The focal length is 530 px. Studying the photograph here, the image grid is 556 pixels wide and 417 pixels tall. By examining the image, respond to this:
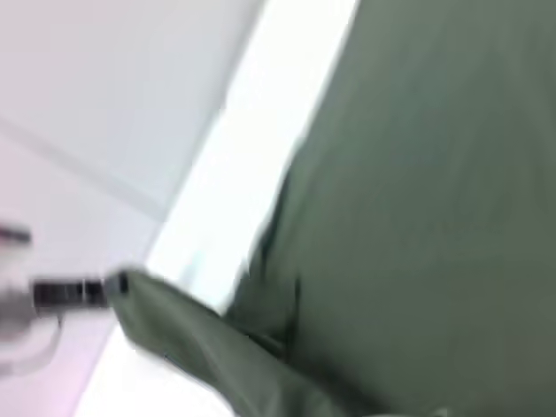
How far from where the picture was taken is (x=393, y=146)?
49.3 cm

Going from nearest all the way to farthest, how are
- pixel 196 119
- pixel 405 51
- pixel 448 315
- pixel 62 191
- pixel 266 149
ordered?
pixel 448 315, pixel 405 51, pixel 266 149, pixel 62 191, pixel 196 119

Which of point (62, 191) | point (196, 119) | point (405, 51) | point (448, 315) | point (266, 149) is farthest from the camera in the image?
point (196, 119)

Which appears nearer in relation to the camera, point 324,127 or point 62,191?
point 324,127

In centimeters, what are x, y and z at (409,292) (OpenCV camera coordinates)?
(9.9, 6.3, 40.2)

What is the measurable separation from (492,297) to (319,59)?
442mm

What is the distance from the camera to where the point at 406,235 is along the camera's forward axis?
0.430 metres

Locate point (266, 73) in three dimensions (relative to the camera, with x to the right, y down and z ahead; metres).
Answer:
(-0.017, -0.205, 0.818)

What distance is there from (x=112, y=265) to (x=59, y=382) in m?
0.193

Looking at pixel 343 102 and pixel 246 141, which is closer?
pixel 343 102

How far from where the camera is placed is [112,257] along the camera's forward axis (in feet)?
2.875

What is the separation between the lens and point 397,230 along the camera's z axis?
0.441 metres

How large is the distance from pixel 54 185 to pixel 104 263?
5.70 inches

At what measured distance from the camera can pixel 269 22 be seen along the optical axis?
2.947ft

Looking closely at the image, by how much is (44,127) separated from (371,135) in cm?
53.0

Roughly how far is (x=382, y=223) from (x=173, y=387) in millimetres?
340

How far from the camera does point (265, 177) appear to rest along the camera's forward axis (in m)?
0.681

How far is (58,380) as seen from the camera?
2.729 feet

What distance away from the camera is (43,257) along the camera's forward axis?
820 millimetres

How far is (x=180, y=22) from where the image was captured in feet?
3.057

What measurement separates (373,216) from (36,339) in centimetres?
59.3

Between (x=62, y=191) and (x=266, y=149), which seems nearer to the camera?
(x=266, y=149)

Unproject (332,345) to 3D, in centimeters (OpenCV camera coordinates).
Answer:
(4.5, 11.2, 43.9)
